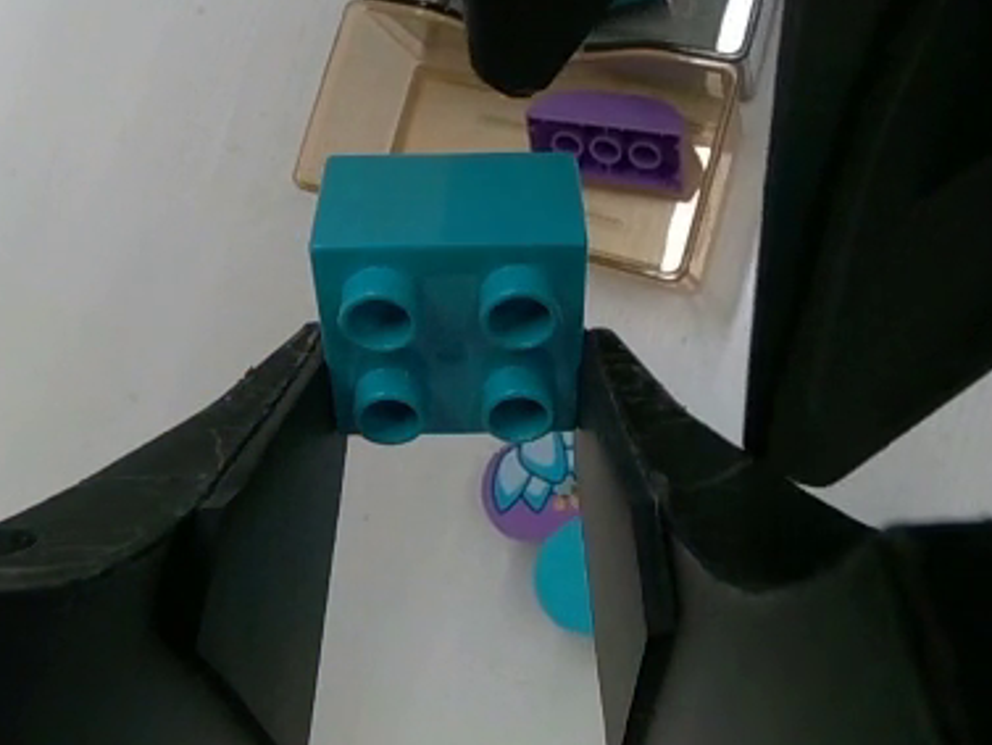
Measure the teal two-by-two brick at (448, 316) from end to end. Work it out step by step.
Real span: about 3.5 cm
Edges: (448, 156), (448, 430)
Span in pixels = 430 - 156 = 274 px
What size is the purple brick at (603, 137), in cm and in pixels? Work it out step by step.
Real span: about 6.4 cm
Edges: (527, 126), (686, 149)
Span in pixels = sqrt((686 - 527)^2 + (149 - 126)^2) = 161 px
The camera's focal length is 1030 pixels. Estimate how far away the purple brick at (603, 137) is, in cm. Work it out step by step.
Depth = focal length * real span / span in pixels = 1030 * 6.4 / 161 = 40.9 cm
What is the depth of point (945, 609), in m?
0.033
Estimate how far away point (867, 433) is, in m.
0.096
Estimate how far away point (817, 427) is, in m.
0.093
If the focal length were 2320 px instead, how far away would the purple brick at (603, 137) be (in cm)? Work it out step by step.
Depth = focal length * real span / span in pixels = 2320 * 6.4 / 161 = 92.2 cm
